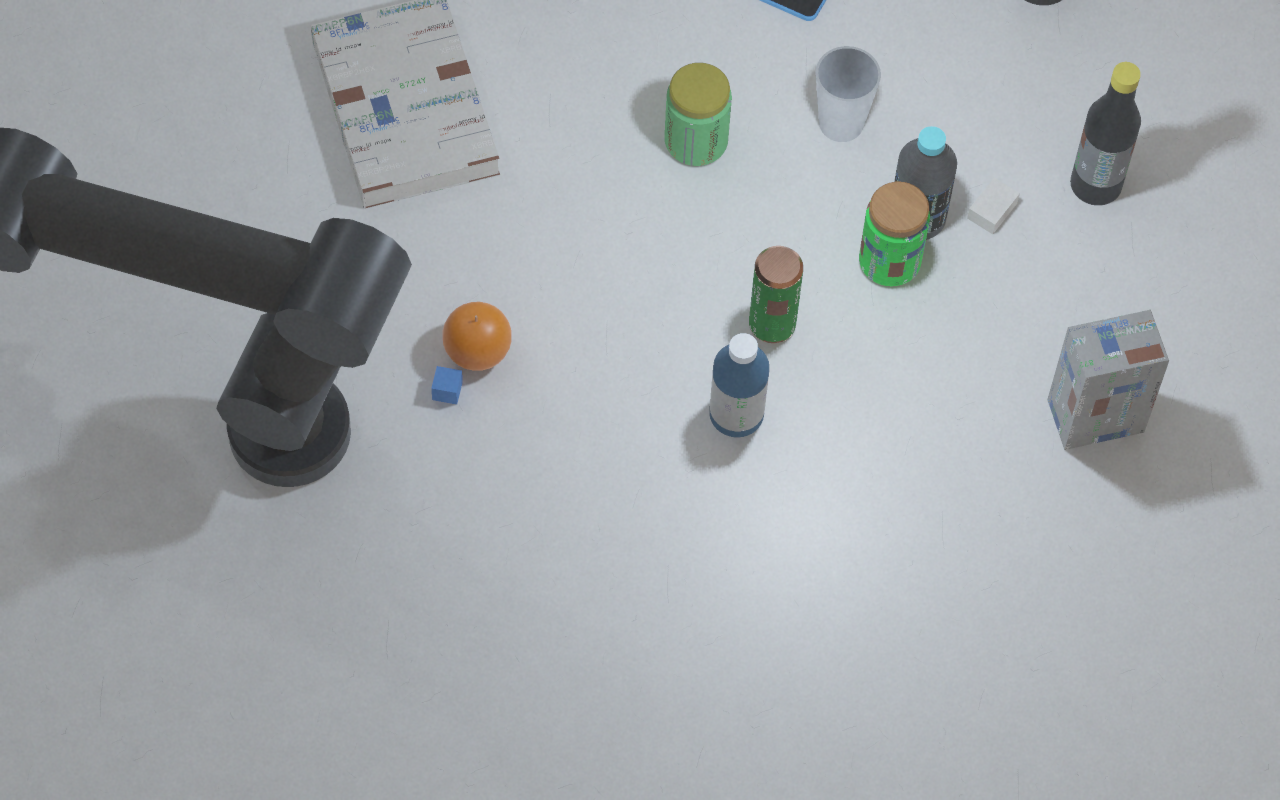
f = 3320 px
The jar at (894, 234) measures 7 centimeters across.
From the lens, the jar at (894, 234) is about 363 centimeters away.
